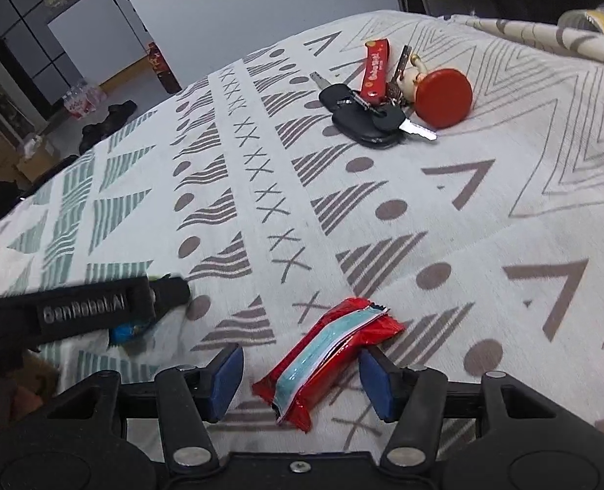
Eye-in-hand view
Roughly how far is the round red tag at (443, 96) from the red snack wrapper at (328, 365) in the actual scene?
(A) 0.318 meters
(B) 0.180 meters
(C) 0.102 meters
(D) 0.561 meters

(B)

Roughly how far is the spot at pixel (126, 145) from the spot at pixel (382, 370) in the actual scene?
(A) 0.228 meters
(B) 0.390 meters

(B)

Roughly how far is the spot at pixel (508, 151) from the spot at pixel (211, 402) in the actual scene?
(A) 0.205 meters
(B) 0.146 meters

(A)

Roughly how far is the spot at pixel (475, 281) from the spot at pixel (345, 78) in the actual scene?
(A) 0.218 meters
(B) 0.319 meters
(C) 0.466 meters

(A)

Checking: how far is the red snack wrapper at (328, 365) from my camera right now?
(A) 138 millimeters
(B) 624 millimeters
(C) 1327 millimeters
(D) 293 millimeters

(A)

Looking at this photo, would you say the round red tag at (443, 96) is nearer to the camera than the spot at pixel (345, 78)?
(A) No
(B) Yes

(B)

